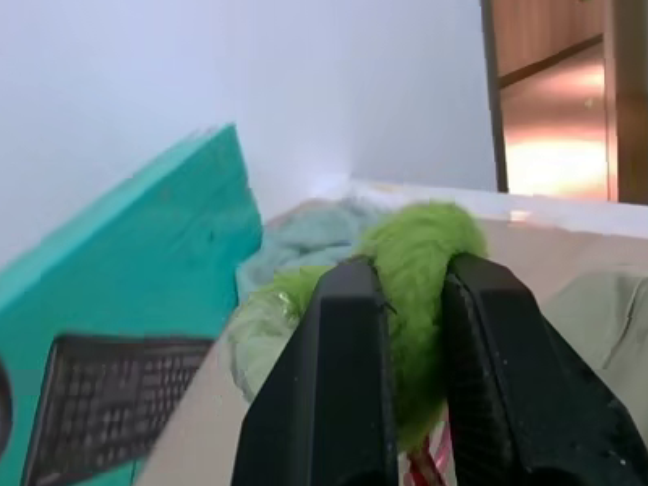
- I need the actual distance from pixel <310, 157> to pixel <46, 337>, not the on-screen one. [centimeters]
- 59.0 cm
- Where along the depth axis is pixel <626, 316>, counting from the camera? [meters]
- 0.242 m
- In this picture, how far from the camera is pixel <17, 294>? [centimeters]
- 35.4 cm
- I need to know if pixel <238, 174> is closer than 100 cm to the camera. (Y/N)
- Y
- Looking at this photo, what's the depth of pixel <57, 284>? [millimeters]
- 386 mm
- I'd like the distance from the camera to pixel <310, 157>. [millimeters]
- 914 mm
